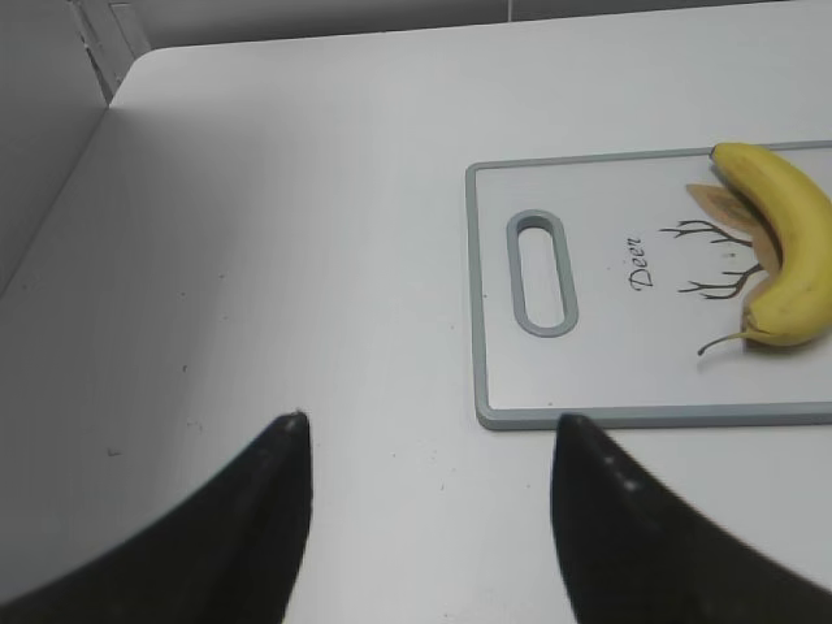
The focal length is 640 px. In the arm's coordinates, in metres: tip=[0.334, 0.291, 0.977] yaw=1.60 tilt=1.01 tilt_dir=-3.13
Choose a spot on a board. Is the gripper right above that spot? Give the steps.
Board: pixel (598, 377)
Spot straight below the gripper: below the picture
Gap right in the picture: about 0.104 m
Gap up in the picture: about 0.139 m
Picture right, in the arm's axes = (cos(yaw), sin(yaw)) = (cos(1.60), sin(1.60)) = (-0.029, 1.000)
Picture up, in the arm's axes = (-sin(yaw), cos(yaw)) = (-1.000, -0.029)
Move = gap right * picture right + gap up * picture up = 0.104 * (-0.029, 1.000) + 0.139 * (-1.000, -0.029) = (-0.142, 0.100) m
Target = tip + move = (0.334, 0.291) + (-0.142, 0.100) = (0.192, 0.391) m
Distance to move = sqrt((-0.142)^2 + 0.100^2) = 0.174 m
Lined up (within 0.02 m)? 0.174 >= 0.02, so no
